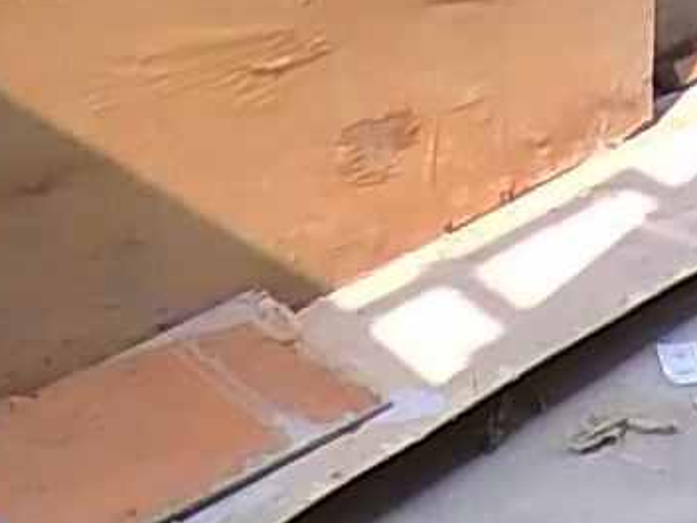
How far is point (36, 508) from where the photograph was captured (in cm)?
136.3

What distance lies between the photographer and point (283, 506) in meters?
1.36

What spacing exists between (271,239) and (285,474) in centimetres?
42.4

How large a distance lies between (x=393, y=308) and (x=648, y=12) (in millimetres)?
795

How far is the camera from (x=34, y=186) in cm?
143.1

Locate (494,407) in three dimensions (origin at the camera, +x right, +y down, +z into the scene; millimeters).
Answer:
(191, 192, 1509)

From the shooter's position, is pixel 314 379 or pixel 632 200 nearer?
pixel 314 379

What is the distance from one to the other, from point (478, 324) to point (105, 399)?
1.709 ft

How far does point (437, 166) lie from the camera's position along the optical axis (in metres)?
1.89

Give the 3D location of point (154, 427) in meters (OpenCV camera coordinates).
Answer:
(-0.242, 0.208, 1.434)

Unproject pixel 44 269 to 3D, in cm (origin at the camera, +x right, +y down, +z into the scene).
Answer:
(-39.1, 1.1, 148.8)

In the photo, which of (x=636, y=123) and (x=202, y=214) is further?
(x=636, y=123)

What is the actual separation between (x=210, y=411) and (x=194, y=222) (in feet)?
0.96

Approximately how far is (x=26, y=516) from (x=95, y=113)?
1.613 ft

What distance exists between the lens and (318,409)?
1.46m

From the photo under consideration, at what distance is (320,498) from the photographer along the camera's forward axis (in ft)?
4.54

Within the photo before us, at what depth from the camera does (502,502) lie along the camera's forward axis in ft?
4.77

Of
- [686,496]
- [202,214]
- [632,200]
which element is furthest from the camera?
[632,200]

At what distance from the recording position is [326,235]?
1761 millimetres

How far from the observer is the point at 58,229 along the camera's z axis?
4.855 feet

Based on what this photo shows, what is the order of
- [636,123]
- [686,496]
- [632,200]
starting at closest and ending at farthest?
[686,496] < [632,200] < [636,123]

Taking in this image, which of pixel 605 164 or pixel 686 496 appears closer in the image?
pixel 686 496

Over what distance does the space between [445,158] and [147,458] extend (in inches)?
29.64
